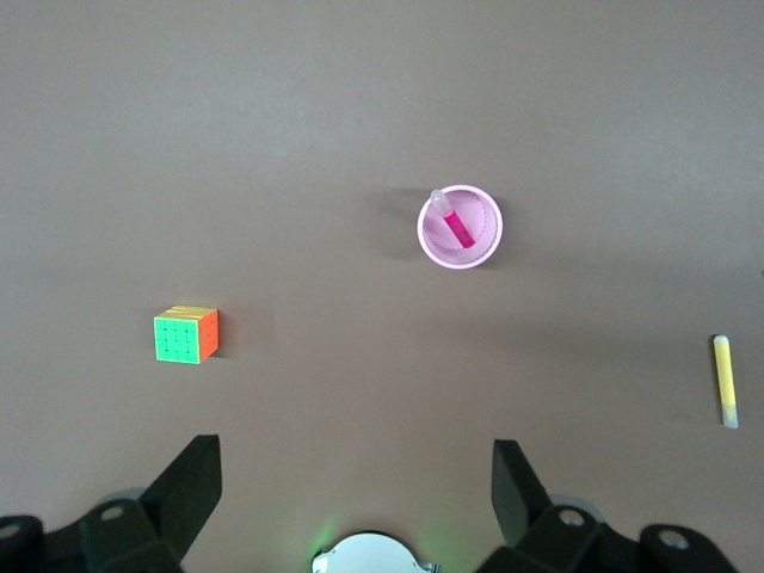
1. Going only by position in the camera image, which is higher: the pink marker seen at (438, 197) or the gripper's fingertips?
In the camera image, the pink marker seen at (438, 197) appears higher than the gripper's fingertips.
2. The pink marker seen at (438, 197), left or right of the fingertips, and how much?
6.4 centimetres to the right.
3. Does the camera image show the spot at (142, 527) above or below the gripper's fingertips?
The spot at (142, 527) appears below the gripper's fingertips in the camera image.
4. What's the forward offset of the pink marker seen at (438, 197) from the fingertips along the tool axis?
The pink marker seen at (438, 197) is 32.3 centimetres ahead.
